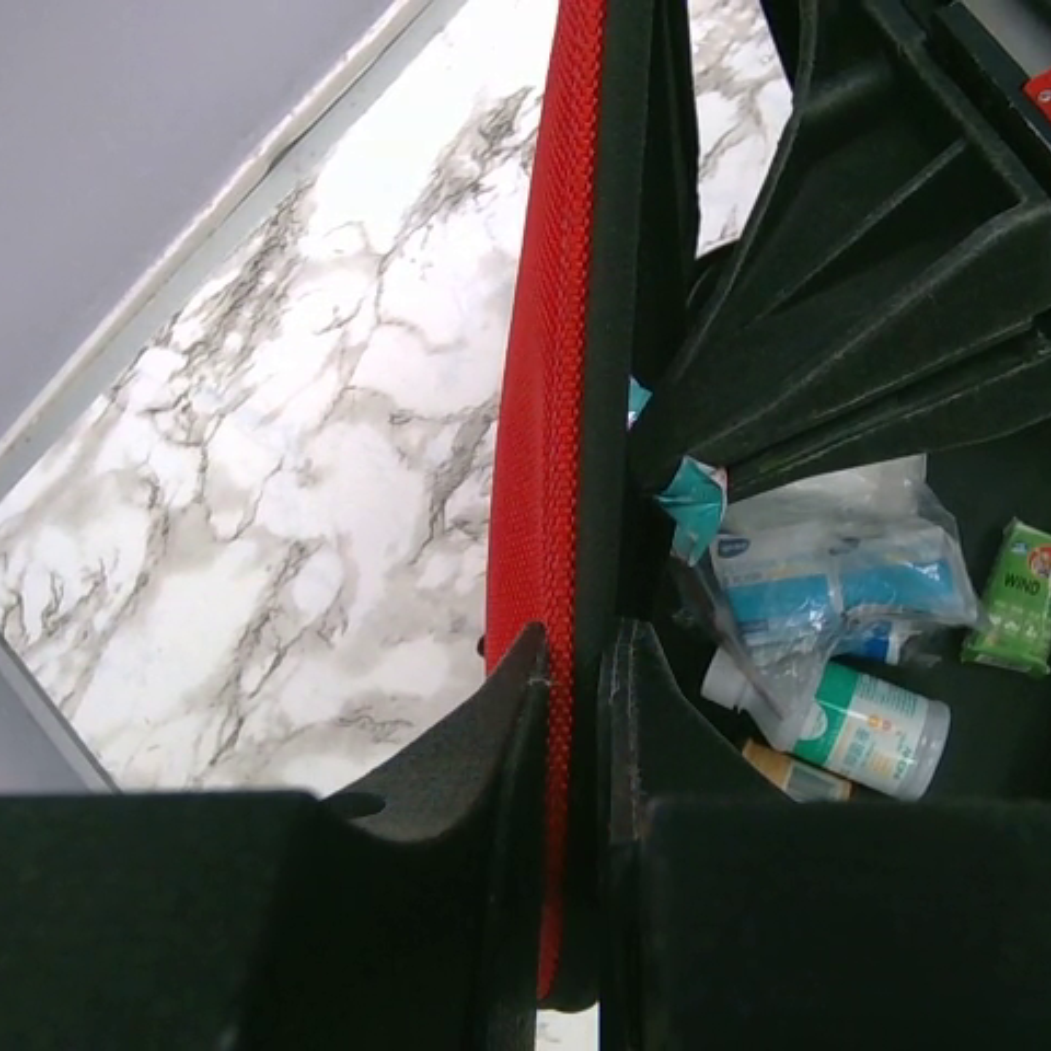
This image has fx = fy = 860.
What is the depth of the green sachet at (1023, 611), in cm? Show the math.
Physical size ≈ 6.0 cm
Edges: (1004, 667), (1050, 535)
Size in pixels = √((1050 − 1004)² + (667 − 535)²) = 140 px
Depth = focal length × physical size ÷ size in pixels = 860 × 6.0 ÷ 140 = 36.9 cm
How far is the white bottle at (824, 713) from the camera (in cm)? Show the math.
Physical size ≈ 4.2 cm
Edges: (806, 761), (842, 667)
Size in pixels = √((842 − 806)² + (761 − 667)²) = 101 px
Depth = focal length × physical size ÷ size in pixels = 860 × 4.2 ÷ 101 = 35.8 cm
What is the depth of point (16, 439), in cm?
51.6
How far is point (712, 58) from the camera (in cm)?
46.6
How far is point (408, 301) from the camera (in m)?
0.475
